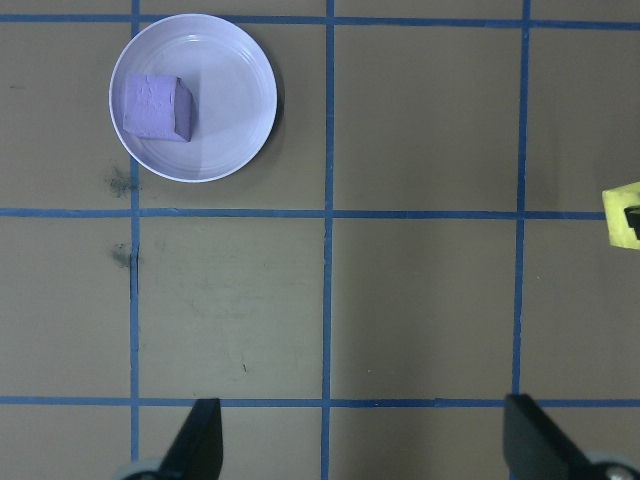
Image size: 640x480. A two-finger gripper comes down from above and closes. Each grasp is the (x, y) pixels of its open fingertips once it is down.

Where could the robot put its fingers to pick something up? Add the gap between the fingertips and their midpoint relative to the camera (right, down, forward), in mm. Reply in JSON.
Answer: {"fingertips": [[153, 148], [164, 73]], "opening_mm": 89, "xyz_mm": [-194, -147, 539]}

